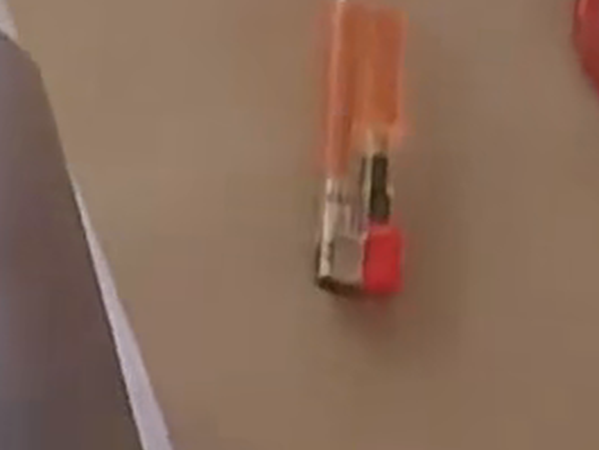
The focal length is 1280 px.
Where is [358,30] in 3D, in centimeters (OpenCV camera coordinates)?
(1.6, -5.4, 35.5)

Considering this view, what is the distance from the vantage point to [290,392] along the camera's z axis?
328mm

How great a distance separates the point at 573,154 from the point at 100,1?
0.138m

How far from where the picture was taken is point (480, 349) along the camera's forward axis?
33.0cm

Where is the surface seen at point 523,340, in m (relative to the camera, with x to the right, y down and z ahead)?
(0.057, 0.029, 0.330)

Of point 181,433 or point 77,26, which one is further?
point 77,26

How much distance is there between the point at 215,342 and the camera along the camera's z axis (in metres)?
0.331

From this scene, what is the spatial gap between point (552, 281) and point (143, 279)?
106mm

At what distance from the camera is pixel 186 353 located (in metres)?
0.331

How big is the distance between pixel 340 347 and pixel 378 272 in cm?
2.2

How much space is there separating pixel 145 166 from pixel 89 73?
33 millimetres

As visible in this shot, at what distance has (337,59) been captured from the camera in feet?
1.158

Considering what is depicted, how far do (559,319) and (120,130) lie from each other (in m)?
0.127

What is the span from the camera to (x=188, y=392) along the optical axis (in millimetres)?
329

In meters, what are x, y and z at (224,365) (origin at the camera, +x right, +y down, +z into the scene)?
(-0.019, 0.036, 0.330)

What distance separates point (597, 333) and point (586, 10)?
0.095 m

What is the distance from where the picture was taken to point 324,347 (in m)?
0.331

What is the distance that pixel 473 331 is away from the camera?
331 millimetres

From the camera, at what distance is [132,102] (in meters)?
0.352
